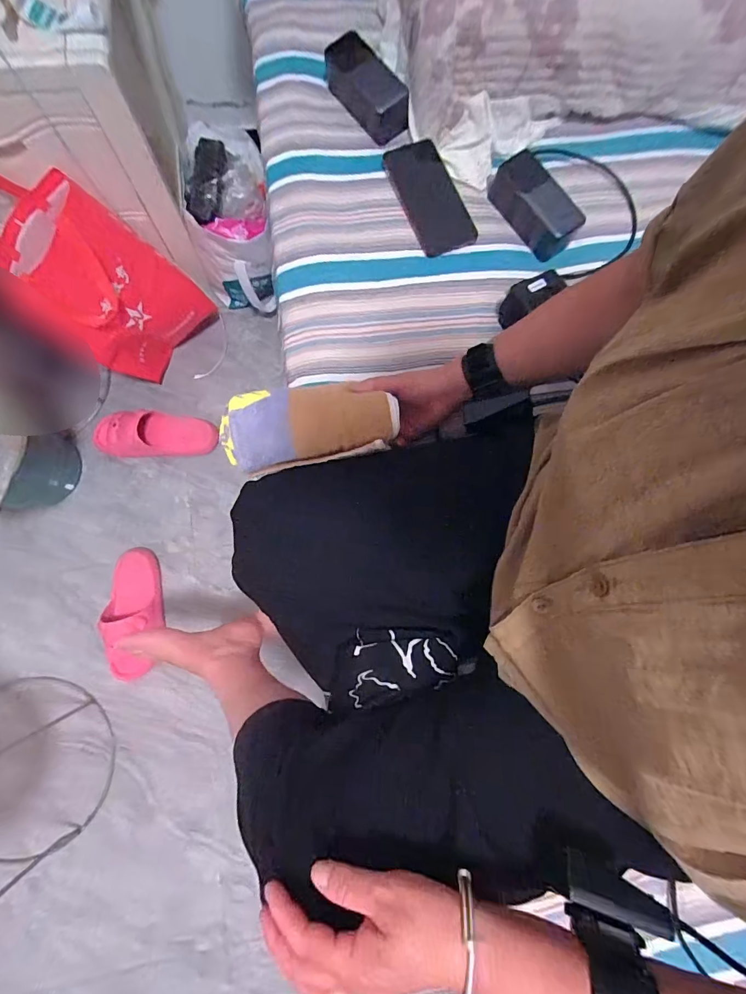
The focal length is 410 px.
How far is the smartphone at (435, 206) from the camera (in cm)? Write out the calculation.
Edge pixels: (404, 145), (454, 250)
Physical size across the view ≈ 16.3 cm
Size in the image = √((454 - 404)² + (250 - 145)²) = 116 px
Distance = focal length × physical size / size in the image = 410 × 16.3 / 116 = 57.6 cm
